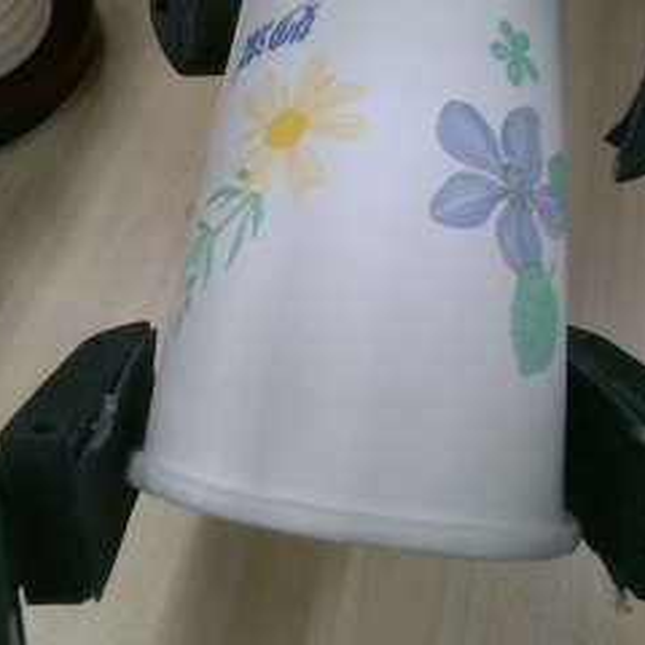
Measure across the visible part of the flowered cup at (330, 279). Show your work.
True size ≈ 4.4 cm
Endpoints: (181, 279), (565, 279)
Size in pixels = 565 - 181 = 384 px
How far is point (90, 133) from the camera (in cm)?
18.0
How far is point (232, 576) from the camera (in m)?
0.133
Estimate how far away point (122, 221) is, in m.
0.168
